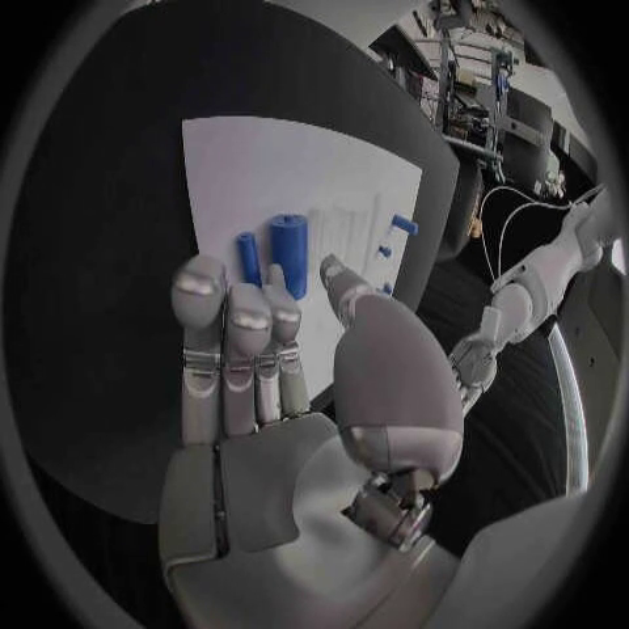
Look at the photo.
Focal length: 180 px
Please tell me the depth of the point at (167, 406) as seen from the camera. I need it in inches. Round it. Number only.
6
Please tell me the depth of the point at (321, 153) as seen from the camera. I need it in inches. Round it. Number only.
6
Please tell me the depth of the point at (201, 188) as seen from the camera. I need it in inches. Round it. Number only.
4
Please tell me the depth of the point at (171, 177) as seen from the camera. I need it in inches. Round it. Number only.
3
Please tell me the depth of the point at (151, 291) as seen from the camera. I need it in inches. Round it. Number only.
4
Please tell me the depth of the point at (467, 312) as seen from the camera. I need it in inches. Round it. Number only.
55
